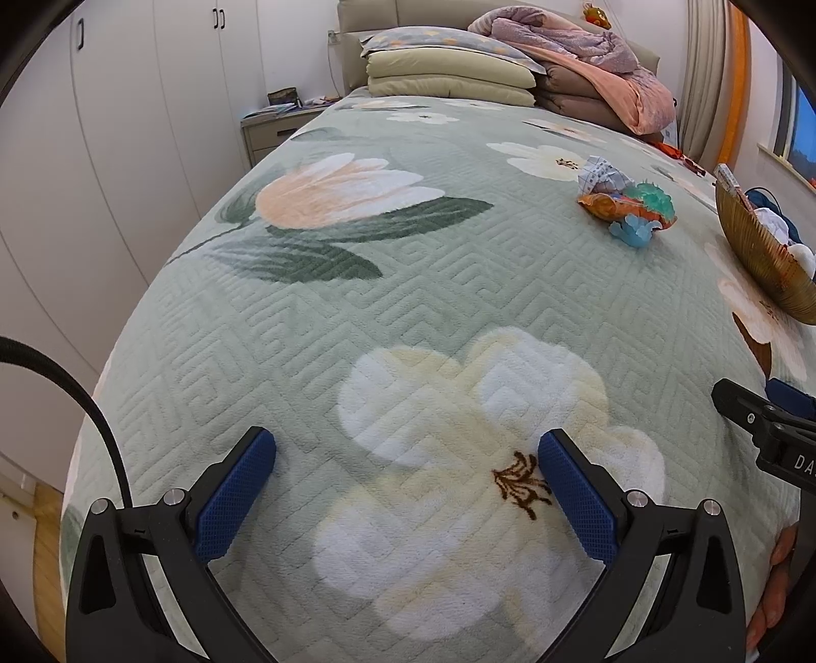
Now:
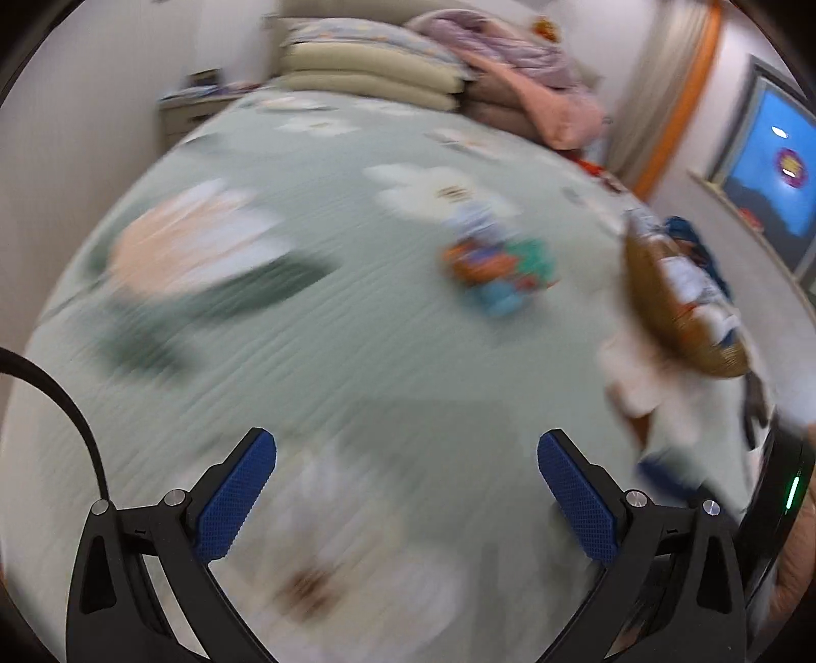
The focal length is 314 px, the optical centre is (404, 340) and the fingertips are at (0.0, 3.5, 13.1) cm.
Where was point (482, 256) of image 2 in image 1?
[614, 197]
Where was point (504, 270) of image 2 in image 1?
[634, 205]
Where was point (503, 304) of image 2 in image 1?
[640, 233]
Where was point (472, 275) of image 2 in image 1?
[610, 210]
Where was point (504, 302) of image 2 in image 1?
[640, 232]
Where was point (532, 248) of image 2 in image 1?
[651, 188]
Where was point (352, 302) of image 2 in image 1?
[516, 228]
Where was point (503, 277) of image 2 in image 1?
[634, 212]
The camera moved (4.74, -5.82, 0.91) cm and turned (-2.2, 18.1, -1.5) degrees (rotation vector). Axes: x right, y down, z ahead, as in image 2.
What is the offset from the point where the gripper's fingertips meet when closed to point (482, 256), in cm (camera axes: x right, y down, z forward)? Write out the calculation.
In image 1: (614, 197)
Lens distortion: too large to triangulate
Depth ≈ 21.8 cm
Right of the camera ≈ 5.7 cm
Down from the camera ≈ -6.1 cm
Offset = (right, down, depth) − fingertips = (5.7, -6.1, 21.8) − (0.0, 3.5, 13.1) = (5.7, -9.6, 8.7) cm
Is that point where the fingertips would close? no
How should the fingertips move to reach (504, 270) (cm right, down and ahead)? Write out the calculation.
In image 1: (634, 205)
Lens distortion: too large to triangulate
Depth ≈ 20.9 cm
Right of the camera ≈ 7.0 cm
Down from the camera ≈ -4.9 cm
Offset = (right, down, depth) − fingertips = (7.0, -4.9, 20.9) − (0.0, 3.5, 13.1) = (7.0, -8.4, 7.8) cm
Is that point where the fingertips would close? no
